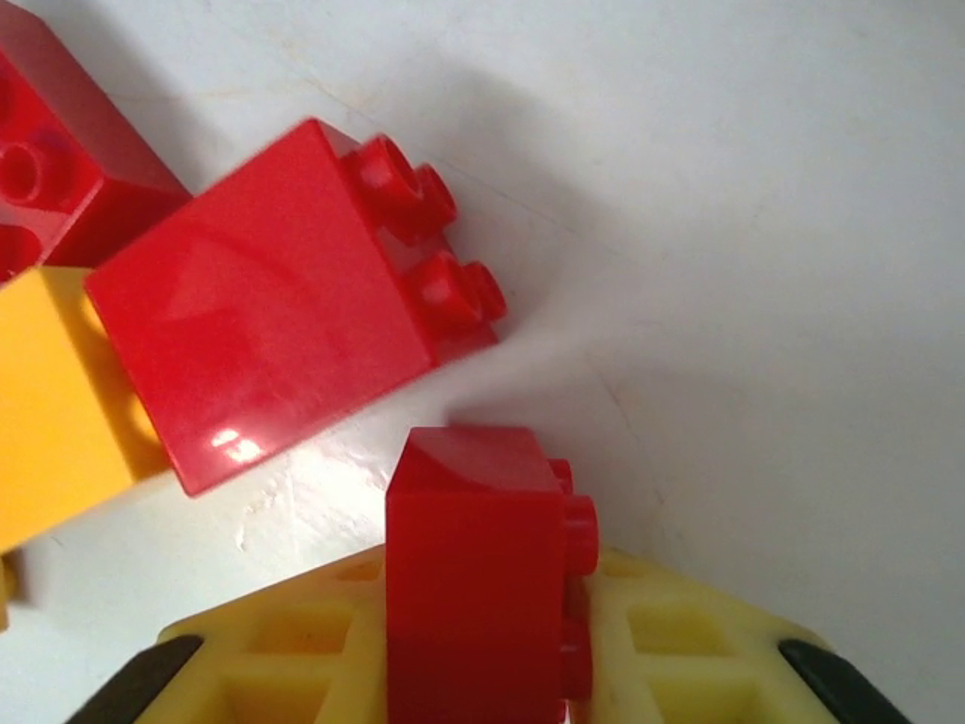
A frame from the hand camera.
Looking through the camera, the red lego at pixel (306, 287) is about 2.7 in away.
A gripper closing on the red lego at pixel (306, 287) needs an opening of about 1.2 in.
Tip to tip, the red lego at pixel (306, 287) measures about 1.9 in.
